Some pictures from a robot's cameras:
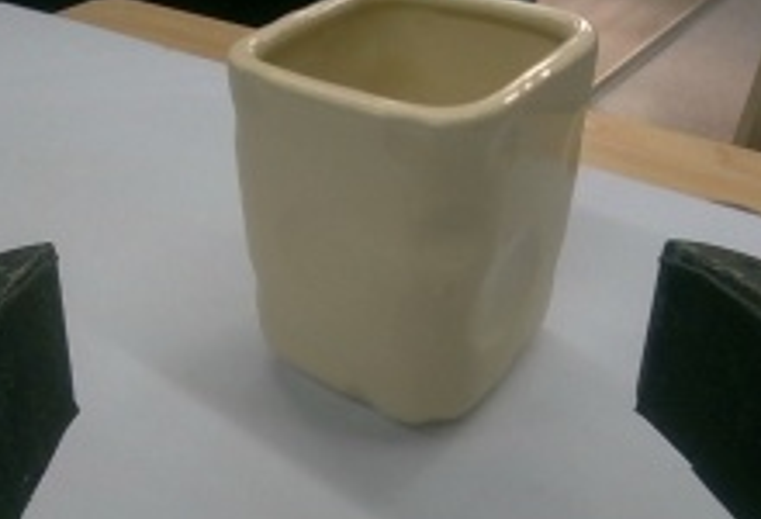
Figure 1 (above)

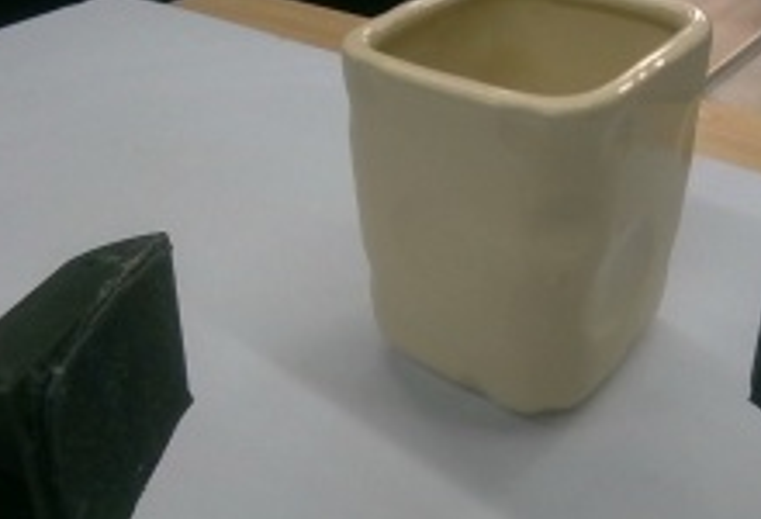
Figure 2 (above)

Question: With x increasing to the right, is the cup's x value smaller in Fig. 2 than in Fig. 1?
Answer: no

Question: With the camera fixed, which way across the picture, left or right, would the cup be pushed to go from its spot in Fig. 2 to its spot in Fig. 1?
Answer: left

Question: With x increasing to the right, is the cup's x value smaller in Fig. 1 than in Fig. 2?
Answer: yes

